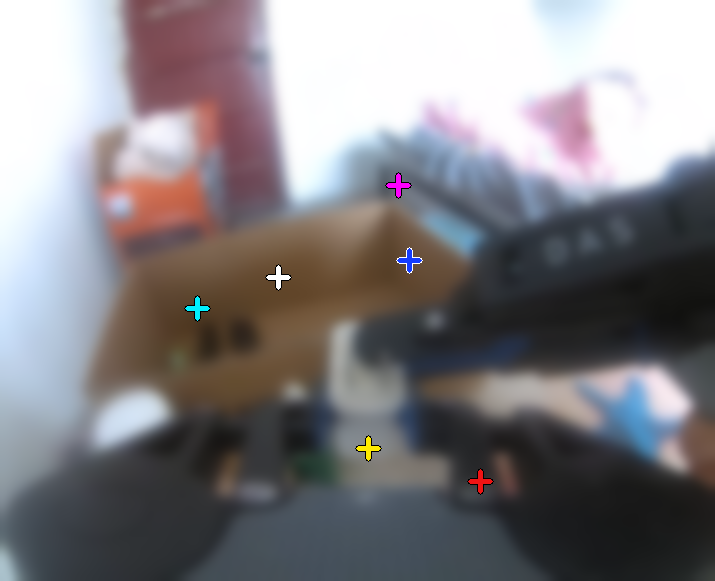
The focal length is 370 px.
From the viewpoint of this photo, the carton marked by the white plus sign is 413 mm away.
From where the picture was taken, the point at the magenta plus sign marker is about 1377 mm away.
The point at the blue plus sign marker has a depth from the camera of 389 mm.
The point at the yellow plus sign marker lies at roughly 123 mm from the camera.
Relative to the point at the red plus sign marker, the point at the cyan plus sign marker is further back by 335 mm.
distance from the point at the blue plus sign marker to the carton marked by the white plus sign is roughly 147 mm
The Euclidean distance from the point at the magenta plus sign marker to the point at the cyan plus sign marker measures 1118 mm.
